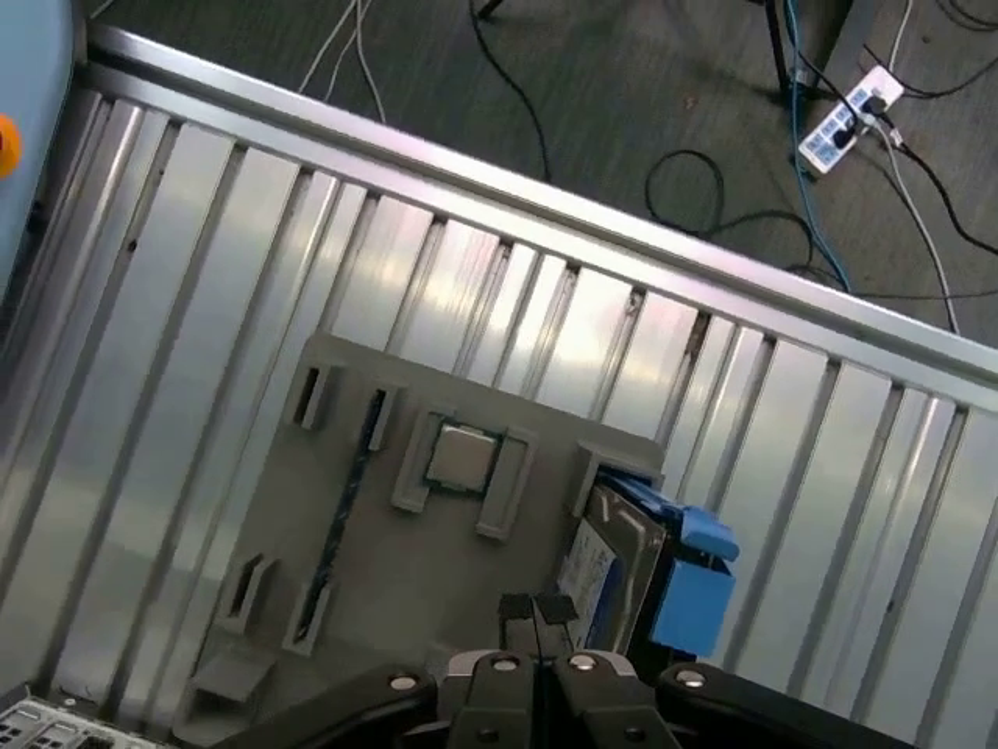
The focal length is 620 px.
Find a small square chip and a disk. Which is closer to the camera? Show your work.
Small square chip: pixel (460, 457), depth ~ 32.9 cm
Disk: pixel (599, 562), depth ~ 25.0 cm
Comparison: 25.0 < 32.9
Closer: disk
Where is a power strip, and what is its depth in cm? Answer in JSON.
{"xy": [844, 117], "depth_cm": 118.9}
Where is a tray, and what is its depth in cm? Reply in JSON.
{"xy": [392, 593], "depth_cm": 33.5}
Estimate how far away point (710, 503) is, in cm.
35.4
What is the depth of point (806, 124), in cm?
119.4
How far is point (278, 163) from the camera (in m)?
0.348
